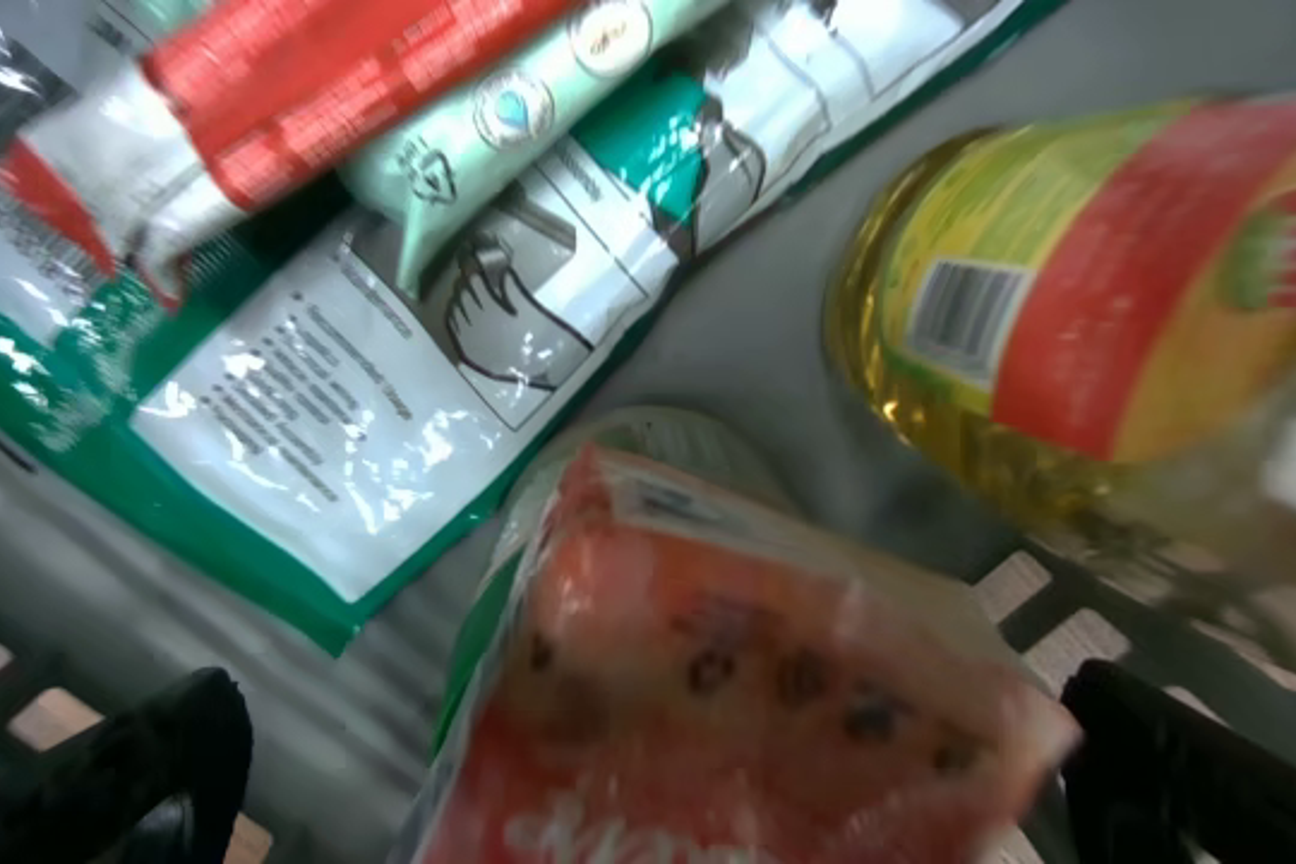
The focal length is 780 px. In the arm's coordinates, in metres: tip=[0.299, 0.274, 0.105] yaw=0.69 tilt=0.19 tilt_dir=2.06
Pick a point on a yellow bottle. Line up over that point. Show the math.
Yellow bottle: at (1119, 298)
Going straight down, the gripper lands at: (636, 500)
Offset right in the picture ≈ 0.050 m
Offset up in the picture ≈ 0.051 m
Picture right, in the arm's axes = (cos(yaw), sin(yaw)) = (cos(0.69), sin(0.69)) = (0.771, 0.637)
Picture up, in the arm's axes = (-sin(yaw), cos(yaw)) = (-0.637, 0.771)
Move = offset right · picture right + offset up · picture up = 0.050 · (0.771, 0.637) + 0.051 · (-0.637, 0.771) = (0.006, 0.071) m
Goal = tip + move = (0.299, 0.274) + (0.006, 0.071) = (0.305, 0.345) m
Length of the move = √(0.006² + 0.071²) = 0.071 m
Lined up already (within 0.02 m)? 0.071 ≥ 0.02, so no
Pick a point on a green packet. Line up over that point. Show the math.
Green packet: at (303, 423)
Going straight down, the gripper lands at: (636, 500)
Offset right in the picture ≈ -0.068 m
Offset up in the picture ≈ 0.018 m
Picture right, in the arm's axes = (cos(yaw), sin(yaw)) = (cos(0.69), sin(0.69)) = (0.771, 0.637)
Picture up, in the arm's axes = (-sin(yaw), cos(yaw)) = (-0.637, 0.771)
Move = offset right · picture right + offset up · picture up = -0.068 · (0.771, 0.637) + 0.018 · (-0.637, 0.771) = (-0.064, -0.029) m
Goal = tip + move = (0.299, 0.274) + (-0.064, -0.029) = (0.235, 0.245) m
Length of the move = √((-0.064)² + (-0.029)²) = 0.070 m
Lined up already (within 0.02 m)? 0.070 ≥ 0.02, so no
